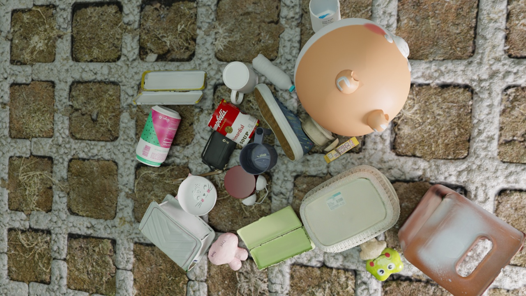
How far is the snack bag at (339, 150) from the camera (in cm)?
100.2
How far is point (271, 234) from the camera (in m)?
1.014
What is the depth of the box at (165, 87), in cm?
110.1
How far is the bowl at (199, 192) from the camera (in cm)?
109.0
